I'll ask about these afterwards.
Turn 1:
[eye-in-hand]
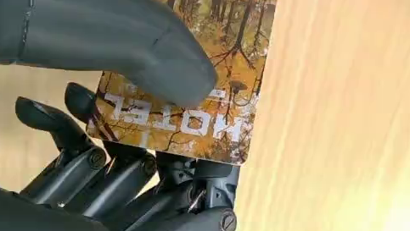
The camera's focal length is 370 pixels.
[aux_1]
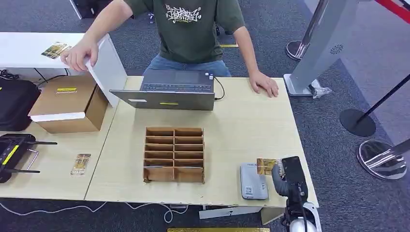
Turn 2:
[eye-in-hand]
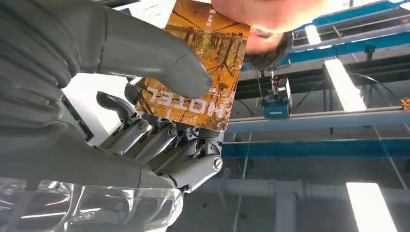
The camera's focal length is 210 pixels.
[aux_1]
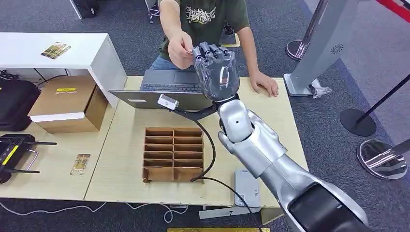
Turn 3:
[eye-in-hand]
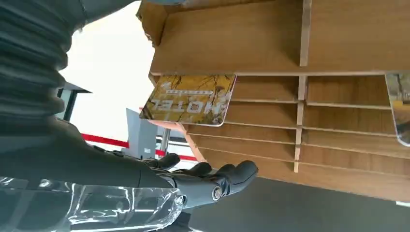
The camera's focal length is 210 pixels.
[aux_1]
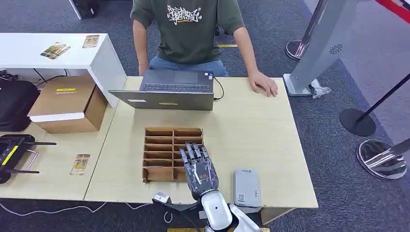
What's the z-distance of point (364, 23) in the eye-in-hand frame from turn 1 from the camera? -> The z-distance from the camera to point (364, 23) in the eye-in-hand frame from turn 1 is 30.0 cm.
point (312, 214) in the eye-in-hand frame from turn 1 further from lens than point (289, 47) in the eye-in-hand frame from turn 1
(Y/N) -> Y
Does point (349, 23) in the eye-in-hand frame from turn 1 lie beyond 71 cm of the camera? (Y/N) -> N
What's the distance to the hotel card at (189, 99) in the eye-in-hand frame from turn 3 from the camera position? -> The distance from the camera to the hotel card at (189, 99) in the eye-in-hand frame from turn 3 is 12.5 cm.
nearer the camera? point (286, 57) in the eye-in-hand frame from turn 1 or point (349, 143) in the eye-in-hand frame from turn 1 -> Of the two, point (286, 57) in the eye-in-hand frame from turn 1 and point (349, 143) in the eye-in-hand frame from turn 1, the one nearest the camera is point (286, 57) in the eye-in-hand frame from turn 1.
